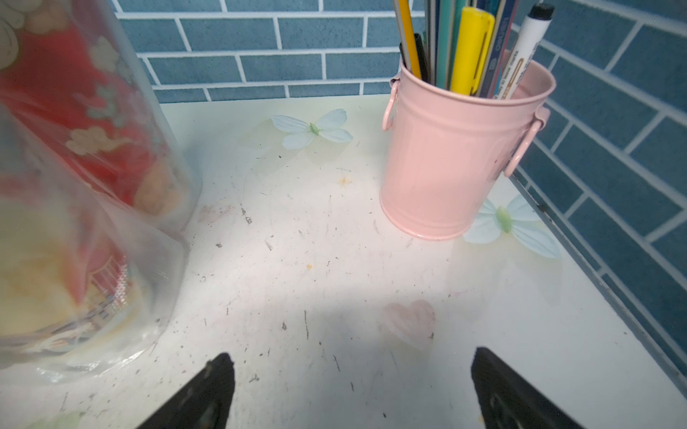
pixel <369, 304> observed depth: 18.0cm
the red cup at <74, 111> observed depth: 13.6cm
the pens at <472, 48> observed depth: 12.5cm
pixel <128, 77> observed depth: 16.0cm
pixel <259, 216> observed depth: 23.0cm
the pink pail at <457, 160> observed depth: 15.9cm
